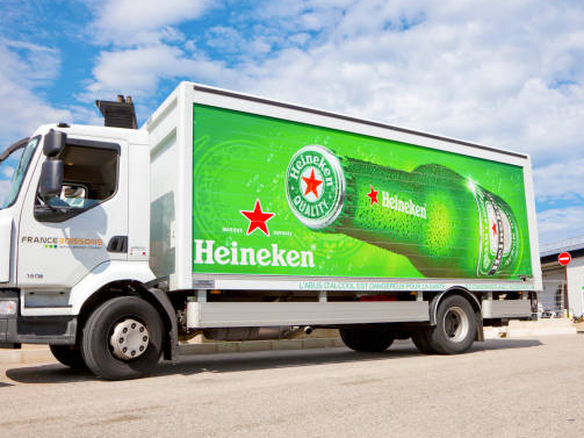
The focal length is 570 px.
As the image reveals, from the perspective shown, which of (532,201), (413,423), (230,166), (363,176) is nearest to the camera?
(413,423)

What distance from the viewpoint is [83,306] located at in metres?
6.83

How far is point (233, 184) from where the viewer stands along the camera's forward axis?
7647 mm

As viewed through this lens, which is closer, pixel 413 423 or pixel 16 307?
pixel 413 423

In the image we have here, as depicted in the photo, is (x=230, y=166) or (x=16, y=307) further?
(x=230, y=166)

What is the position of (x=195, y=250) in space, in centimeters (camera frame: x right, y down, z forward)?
(-122, 40, 717)

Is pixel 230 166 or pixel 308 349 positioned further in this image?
pixel 308 349

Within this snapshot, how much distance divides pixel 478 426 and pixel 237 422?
5.81 ft

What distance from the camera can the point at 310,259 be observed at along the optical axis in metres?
8.18

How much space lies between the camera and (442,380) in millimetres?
6462

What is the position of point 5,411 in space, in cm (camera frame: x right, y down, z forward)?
(-245, 165, 481)

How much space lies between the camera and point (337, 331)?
13394 mm

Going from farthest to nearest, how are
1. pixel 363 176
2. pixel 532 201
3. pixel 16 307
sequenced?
pixel 532 201
pixel 363 176
pixel 16 307

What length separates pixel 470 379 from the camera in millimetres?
6551

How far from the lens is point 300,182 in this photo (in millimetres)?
8274

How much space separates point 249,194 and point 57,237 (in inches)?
98.5

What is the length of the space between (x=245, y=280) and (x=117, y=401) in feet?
8.58

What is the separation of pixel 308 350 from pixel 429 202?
435cm

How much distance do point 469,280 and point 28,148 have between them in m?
7.52

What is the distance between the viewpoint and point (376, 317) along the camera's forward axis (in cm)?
887

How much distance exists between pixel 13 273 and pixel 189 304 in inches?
82.4

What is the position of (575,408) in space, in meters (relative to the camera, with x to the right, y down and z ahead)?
(2.38, 1.59, 4.82)

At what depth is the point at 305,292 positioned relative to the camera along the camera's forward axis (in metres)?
8.32
